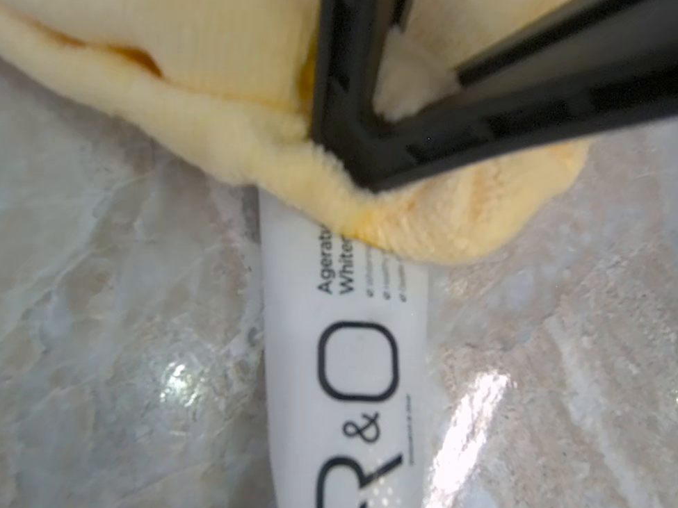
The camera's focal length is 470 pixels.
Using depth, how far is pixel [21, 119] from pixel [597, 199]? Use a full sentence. distance from pixel [21, 119] to pixel [597, 199] is roughly 150 mm
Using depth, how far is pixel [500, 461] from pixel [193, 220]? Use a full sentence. distance from pixel [500, 461] to pixel [193, 220] is roughly 91 mm
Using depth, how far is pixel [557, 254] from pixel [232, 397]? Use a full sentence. distance from pixel [557, 254] to pixel [232, 397] is roughly 92 mm
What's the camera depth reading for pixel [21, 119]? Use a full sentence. Pixel [21, 119] lies at roughly 111 mm from the camera.
